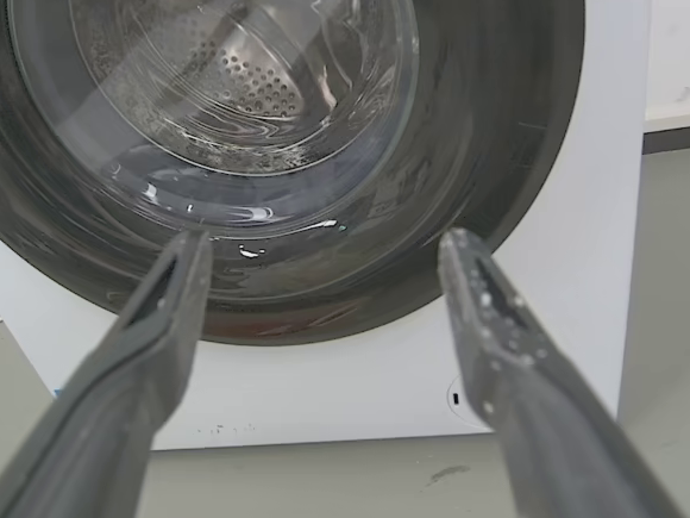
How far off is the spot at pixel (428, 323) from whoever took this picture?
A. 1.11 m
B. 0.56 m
B.
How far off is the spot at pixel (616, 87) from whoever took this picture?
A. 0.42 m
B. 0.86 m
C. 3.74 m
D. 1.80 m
A.
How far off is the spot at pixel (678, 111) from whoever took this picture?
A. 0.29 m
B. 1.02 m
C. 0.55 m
B.
